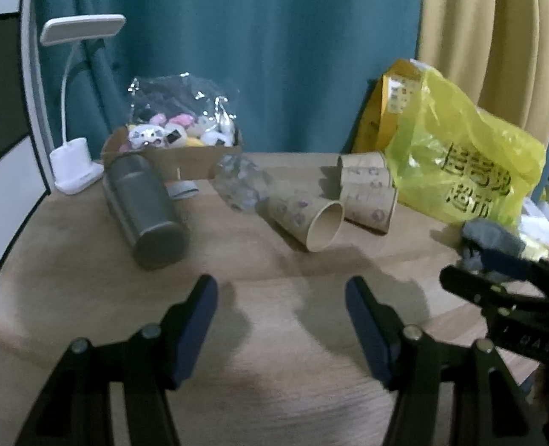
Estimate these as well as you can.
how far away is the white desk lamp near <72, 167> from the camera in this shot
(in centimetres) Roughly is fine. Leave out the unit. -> 38
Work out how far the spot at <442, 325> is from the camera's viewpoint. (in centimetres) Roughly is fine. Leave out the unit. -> 24
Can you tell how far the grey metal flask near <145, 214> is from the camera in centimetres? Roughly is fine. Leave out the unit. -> 25
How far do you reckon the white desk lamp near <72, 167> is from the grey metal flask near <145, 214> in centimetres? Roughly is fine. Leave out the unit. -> 29
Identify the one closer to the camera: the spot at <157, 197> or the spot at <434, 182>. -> spot at <157, 197>
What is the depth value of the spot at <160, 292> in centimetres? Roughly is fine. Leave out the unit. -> 26
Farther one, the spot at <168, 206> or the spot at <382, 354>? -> spot at <168, 206>
